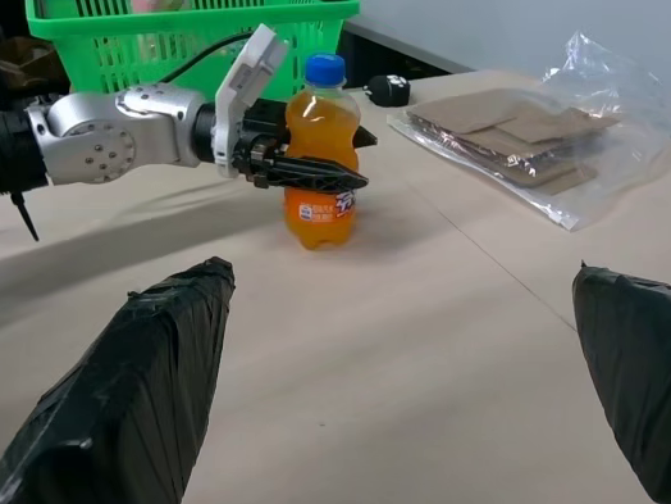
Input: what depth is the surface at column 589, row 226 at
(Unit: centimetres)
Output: 45.3
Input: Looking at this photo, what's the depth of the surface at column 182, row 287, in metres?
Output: 0.085
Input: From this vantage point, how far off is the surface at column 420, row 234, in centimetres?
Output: 44.2
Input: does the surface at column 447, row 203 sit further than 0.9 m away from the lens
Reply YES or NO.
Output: NO
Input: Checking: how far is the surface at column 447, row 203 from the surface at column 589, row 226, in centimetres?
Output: 13.0
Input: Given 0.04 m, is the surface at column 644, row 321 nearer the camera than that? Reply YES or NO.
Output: NO
